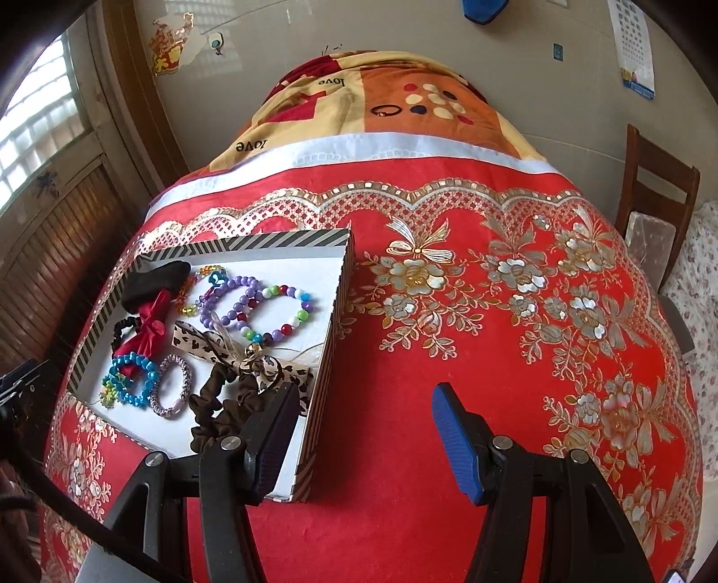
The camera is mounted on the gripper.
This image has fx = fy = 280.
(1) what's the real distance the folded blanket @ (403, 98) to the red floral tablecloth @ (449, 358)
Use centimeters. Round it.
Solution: 44 cm
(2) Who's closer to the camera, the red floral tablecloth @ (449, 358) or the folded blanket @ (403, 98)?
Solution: the red floral tablecloth
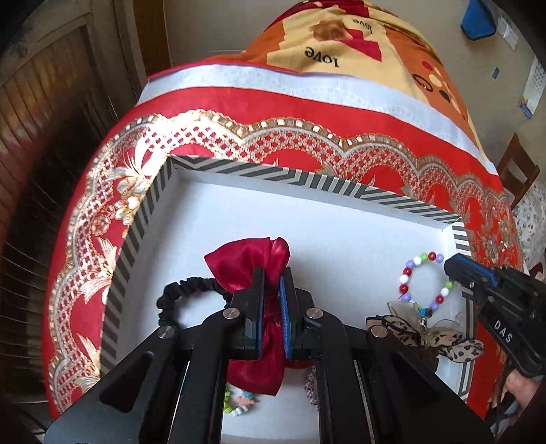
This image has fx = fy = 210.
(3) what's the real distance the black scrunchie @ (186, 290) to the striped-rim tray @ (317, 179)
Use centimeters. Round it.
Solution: 14 cm
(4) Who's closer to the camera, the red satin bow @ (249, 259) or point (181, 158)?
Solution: the red satin bow @ (249, 259)
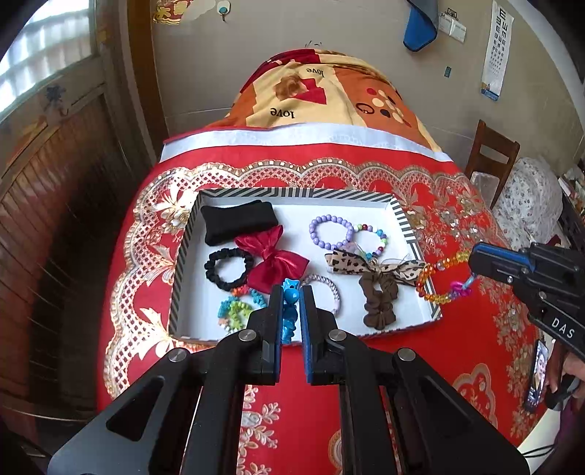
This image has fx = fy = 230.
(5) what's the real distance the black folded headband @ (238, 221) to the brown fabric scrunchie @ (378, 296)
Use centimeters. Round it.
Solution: 21 cm
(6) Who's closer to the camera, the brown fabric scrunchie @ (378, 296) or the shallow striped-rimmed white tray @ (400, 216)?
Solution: the brown fabric scrunchie
